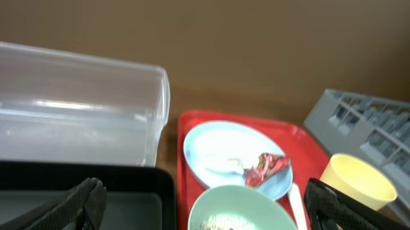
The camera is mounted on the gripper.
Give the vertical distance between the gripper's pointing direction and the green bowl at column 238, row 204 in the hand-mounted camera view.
down 155 mm
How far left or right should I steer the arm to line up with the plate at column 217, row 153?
right 23 mm
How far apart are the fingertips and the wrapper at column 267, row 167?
~269 mm
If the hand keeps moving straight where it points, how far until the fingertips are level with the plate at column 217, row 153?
~226 mm
